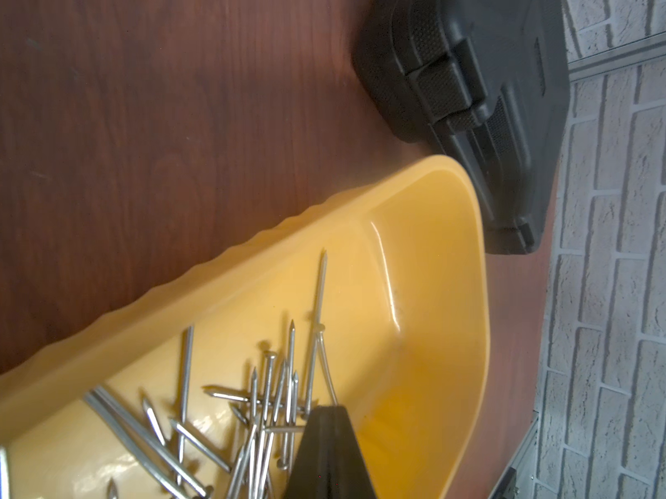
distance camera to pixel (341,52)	16.4 centimetres.
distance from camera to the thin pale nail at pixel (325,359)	16.6 centimetres.
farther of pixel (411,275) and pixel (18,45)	Pixel (411,275).
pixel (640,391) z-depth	54.8 centimetres.
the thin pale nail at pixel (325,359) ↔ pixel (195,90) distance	14.3 centimetres.
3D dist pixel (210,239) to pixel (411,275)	13.2 centimetres.
